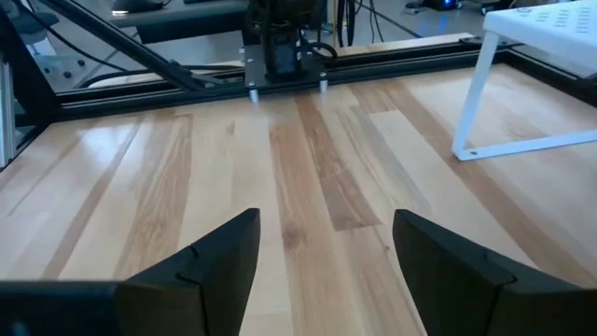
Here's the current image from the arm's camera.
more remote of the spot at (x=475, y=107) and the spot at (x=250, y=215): spot at (x=475, y=107)
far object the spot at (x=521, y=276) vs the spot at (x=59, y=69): spot at (x=59, y=69)
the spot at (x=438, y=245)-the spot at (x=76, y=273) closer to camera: spot at (x=438, y=245)
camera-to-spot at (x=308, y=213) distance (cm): 26.6
